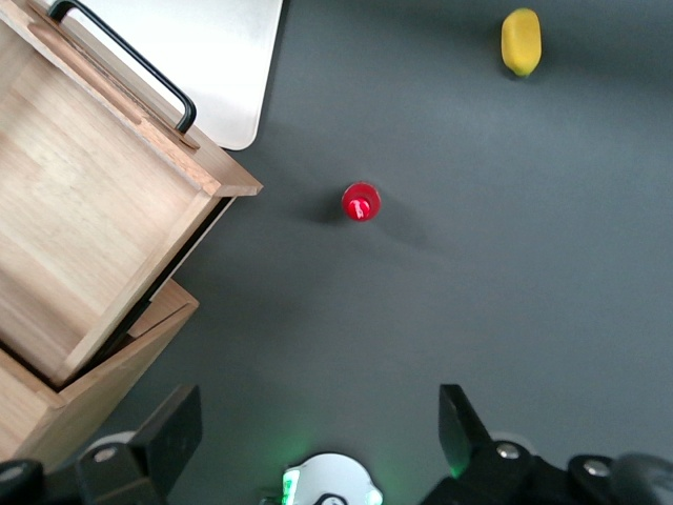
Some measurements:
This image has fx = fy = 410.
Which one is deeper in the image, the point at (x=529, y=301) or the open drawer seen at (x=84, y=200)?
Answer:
point at (x=529, y=301)
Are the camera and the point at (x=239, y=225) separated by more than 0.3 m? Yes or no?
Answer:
Yes.
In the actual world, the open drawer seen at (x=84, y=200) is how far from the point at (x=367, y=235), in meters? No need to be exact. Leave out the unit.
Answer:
0.40
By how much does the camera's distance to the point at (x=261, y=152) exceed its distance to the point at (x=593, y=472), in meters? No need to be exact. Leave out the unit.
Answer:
0.57
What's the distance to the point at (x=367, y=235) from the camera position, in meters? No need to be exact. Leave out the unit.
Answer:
0.67
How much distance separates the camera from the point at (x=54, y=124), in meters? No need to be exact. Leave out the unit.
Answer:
0.40
